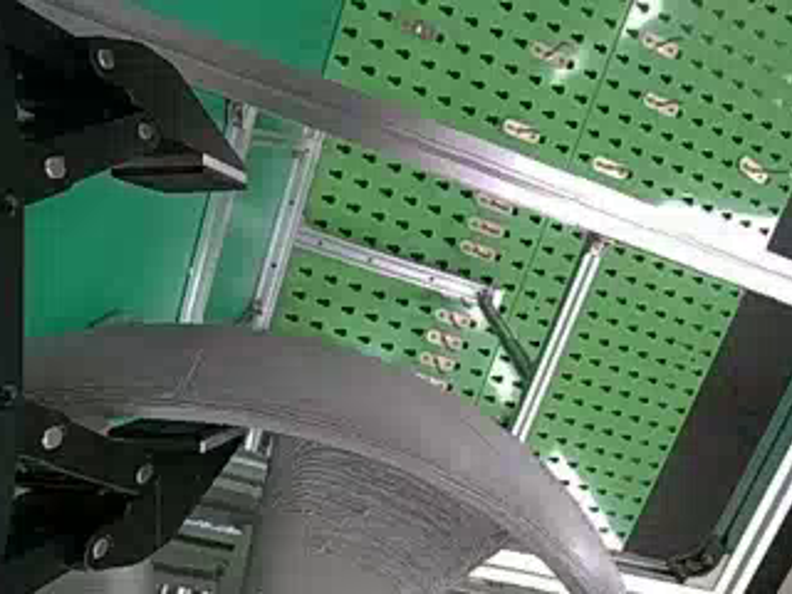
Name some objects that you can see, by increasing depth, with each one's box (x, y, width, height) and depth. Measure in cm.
1. aluminum frame: [178, 104, 79, 220], 59.3 cm
2. aluminum frame: [512, 238, 94, 203], 64.6 cm
3. aluminum frame: [252, 129, 72, 200], 99.4 cm
4. aluminum frame: [295, 228, 193, 76], 100.9 cm
5. green perforated panel: [272, 250, 225, 151], 108.6 cm

